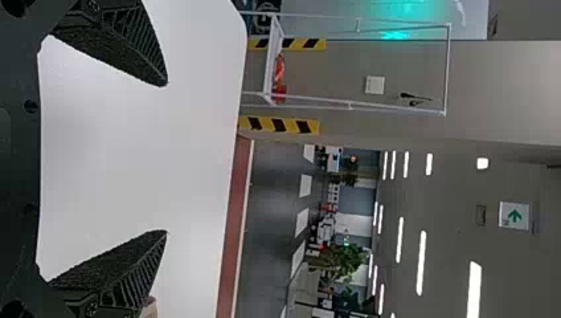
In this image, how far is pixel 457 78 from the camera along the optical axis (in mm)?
1923

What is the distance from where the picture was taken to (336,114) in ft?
6.864

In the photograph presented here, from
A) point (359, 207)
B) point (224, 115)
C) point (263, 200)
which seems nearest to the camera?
point (224, 115)

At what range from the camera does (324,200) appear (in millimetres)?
12336

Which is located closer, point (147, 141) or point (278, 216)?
point (147, 141)

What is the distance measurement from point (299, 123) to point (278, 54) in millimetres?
513

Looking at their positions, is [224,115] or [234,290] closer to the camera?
[224,115]

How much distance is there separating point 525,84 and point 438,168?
13.009ft

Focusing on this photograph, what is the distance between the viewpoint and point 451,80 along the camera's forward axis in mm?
1931

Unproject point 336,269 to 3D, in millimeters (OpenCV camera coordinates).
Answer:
(1741, 3476, 8890)

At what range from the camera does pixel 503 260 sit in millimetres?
3014

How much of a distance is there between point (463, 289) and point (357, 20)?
3903 mm

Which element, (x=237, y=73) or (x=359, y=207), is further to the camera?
(x=359, y=207)

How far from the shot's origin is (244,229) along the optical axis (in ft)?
10.249

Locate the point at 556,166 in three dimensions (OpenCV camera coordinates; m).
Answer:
(2.306, 0.071, 2.376)

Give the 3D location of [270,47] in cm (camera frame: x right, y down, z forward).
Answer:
(-6.5, -71.2, 183.9)

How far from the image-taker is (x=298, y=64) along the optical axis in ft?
7.209

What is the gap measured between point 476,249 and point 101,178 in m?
4.446

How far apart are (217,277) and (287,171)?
15.157 ft

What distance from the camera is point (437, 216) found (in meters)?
5.262

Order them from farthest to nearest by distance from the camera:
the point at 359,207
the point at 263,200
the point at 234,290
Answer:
the point at 359,207 → the point at 263,200 → the point at 234,290

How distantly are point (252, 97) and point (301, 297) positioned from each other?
7.023 meters

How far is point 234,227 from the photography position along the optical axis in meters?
2.858
